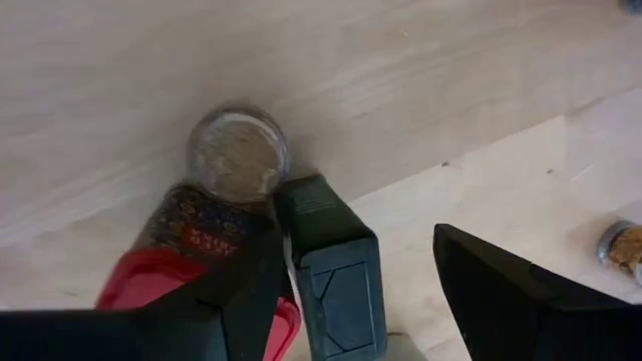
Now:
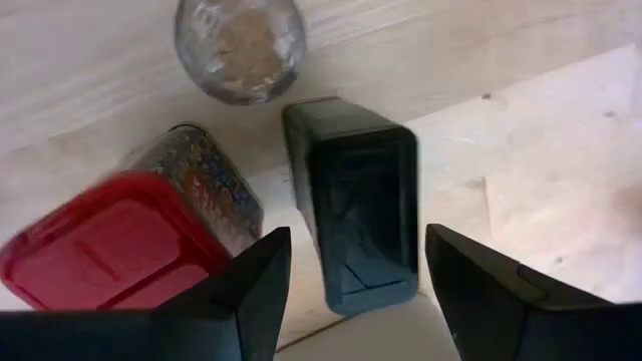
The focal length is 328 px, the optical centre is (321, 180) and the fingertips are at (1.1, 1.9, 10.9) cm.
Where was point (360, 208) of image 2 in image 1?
[335, 290]
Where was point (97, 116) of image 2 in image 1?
[113, 202]
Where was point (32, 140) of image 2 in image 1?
[56, 225]
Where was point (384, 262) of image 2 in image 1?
[357, 329]
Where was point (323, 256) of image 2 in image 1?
[309, 330]
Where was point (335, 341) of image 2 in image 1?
out of view
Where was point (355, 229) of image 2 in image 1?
[333, 307]
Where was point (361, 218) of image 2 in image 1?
[337, 297]
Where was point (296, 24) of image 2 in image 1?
[277, 131]
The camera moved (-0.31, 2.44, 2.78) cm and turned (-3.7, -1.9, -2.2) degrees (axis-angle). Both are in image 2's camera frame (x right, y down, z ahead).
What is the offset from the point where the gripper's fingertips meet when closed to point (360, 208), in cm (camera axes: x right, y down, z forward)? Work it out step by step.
In image 1: (335, 290)
Lens distortion: small
With the camera's turn undone = (335, 290) rotated by (3.7, 1.9, 2.2) degrees = (342, 268)
Shift in y = 268 - 208 = 60 px
Pixels from centre = 268 - 180 = 88 px
Depth = (focal length * move down - pixels from centre * move ahead) / shift = (328 * 2.44 - 88 * 2.78) / 60 = (800.32 - 244.64) / 60 = 555.68 / 60 = 9.3 cm
Right of the camera = (x - centre x) * depth / focal length = (360 - 321) * 9.3 / 328 = 1.1 cm
Down from the camera = (y - centre y) * depth / focal length = (208 - 180) * 9.3 / 328 = 0.8 cm
Offset = (right, down, depth) - fingertips = (1.1, 0.8, 9.3) - (1.1, 1.9, 10.9) = (0.0, -1.1, -1.6) cm
Between the fingers? maybe
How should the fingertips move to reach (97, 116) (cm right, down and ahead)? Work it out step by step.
In image 1: (113, 202)
Lens distortion: small
With the camera's turn undone = (113, 202) rotated by (3.7, 1.9, 2.2) degrees = (128, 173)
Shift in y = 173 - 116 = 57 px
Pixels from centre = 173 - 180 = -7 px
Depth = (focal length * move down - pixels from centre * move ahead) / shift = (328 * 2.44 - (-7) * 2.78) / 57 = (800.32 - (-19.46)) / 57 = 819.78 / 57 = 14.4 cm
Right of the camera ≈ -10.0 cm
Down from the camera ≈ -2.8 cm
Offset = (right, down, depth) - fingertips = (-10.0, -2.8, 14.4) - (1.1, 1.9, 10.9) = (-11.1, -4.7, 3.5) cm
Between the fingers? no
